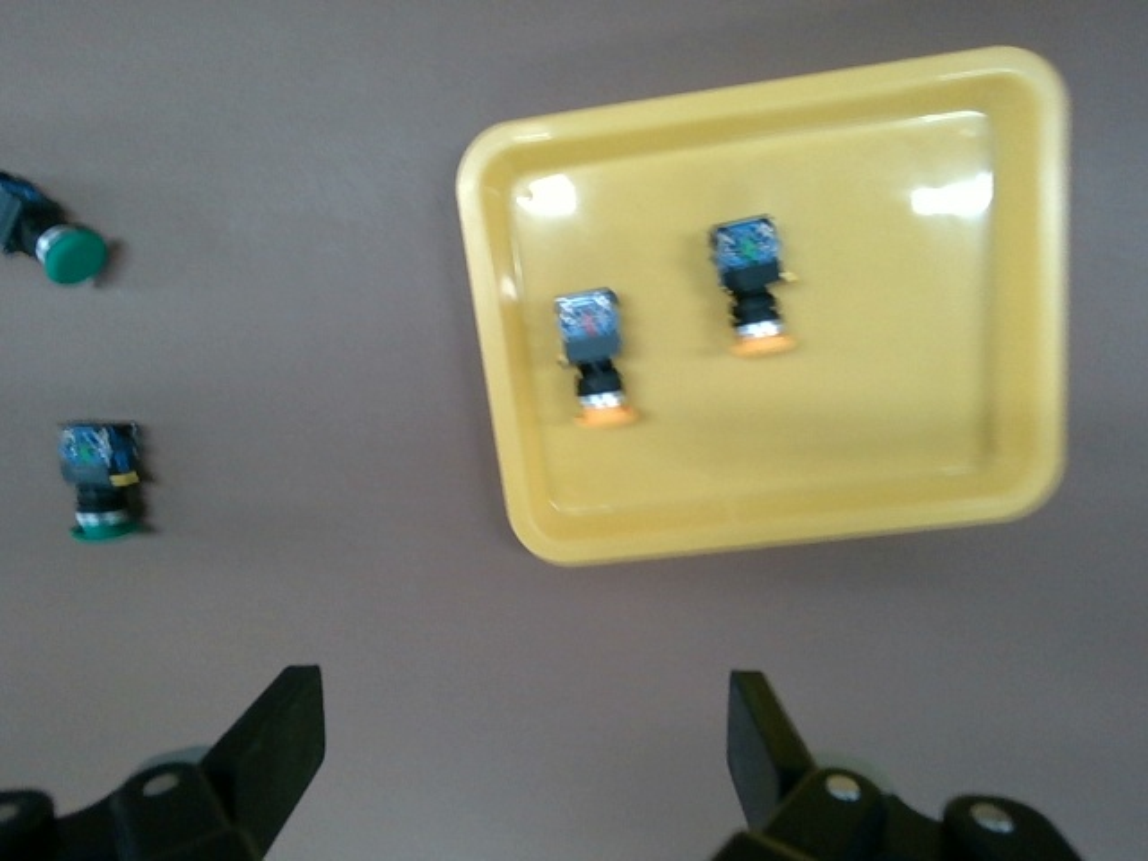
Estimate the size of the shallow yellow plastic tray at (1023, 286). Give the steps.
Real size ≈ 34.0 cm
Edge pixels: (481, 353), (1066, 275)
Apparent size = √((1066 - 481)² + (353 - 275)²) = 590 px
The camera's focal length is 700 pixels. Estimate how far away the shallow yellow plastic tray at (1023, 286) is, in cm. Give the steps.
Distance from the camera = focal length × real size / apparent size = 700 × 34.0 / 590 = 40.3 cm
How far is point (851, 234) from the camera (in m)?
0.416
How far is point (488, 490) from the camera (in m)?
0.464
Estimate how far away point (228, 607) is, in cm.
49.5
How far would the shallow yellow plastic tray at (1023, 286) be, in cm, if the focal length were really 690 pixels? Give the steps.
Distance from the camera = focal length × real size / apparent size = 690 × 34.0 / 590 = 39.8 cm
